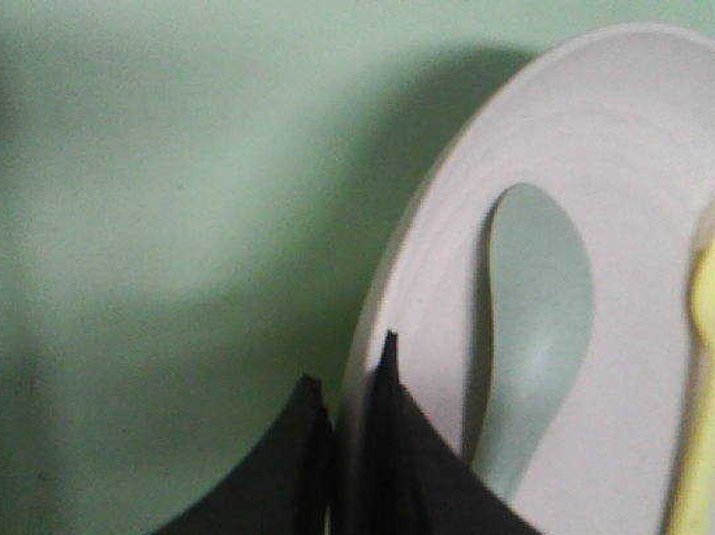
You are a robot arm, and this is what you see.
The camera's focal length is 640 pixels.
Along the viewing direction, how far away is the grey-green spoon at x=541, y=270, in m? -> 0.19 m, roughly.
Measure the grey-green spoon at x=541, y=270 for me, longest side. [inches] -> Looks like 3 in.
